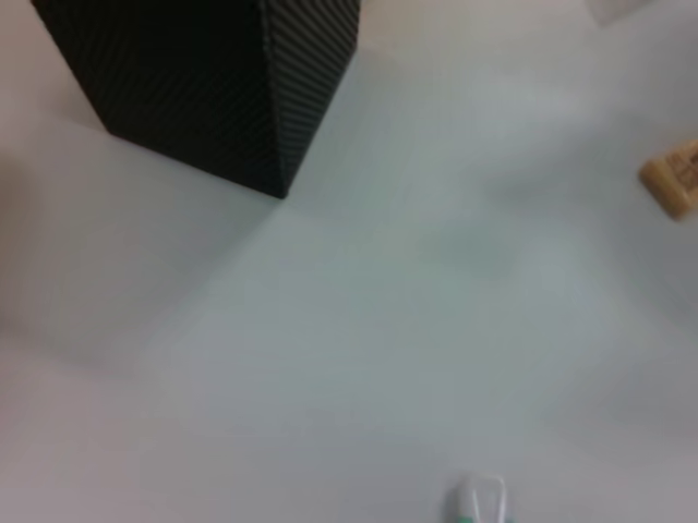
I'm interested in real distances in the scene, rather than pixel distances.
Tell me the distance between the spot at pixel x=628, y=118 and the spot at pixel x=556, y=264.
around 66 mm
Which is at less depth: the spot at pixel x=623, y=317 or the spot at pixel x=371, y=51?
the spot at pixel x=623, y=317
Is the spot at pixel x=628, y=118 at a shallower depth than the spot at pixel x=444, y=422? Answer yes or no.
no
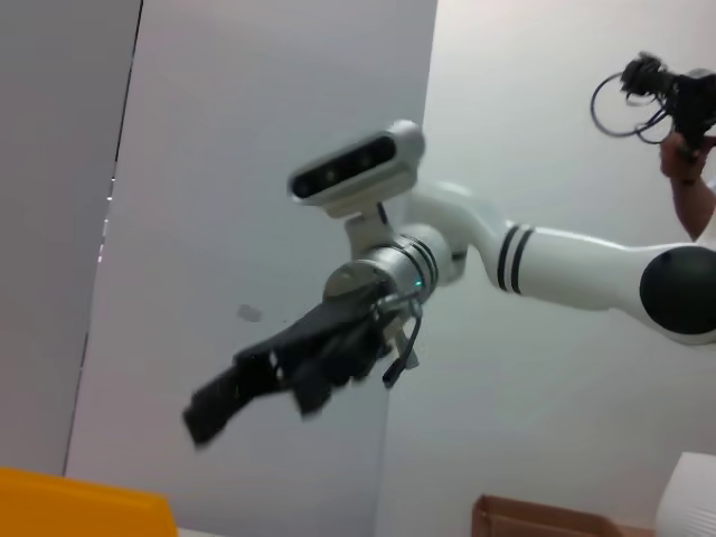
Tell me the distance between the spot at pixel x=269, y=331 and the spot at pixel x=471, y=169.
around 1793 mm
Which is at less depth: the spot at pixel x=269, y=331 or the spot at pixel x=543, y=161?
the spot at pixel x=269, y=331
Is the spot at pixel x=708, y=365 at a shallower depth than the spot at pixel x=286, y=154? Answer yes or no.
no
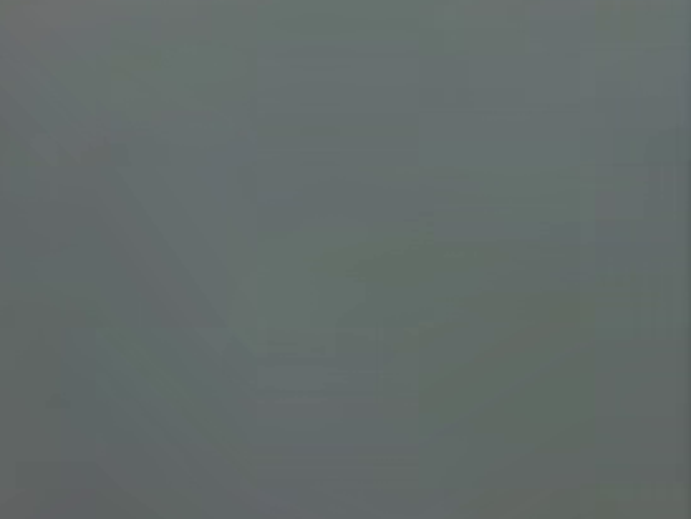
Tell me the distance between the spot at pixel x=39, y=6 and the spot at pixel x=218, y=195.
around 89 mm
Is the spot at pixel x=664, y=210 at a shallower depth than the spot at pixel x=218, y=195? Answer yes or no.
no
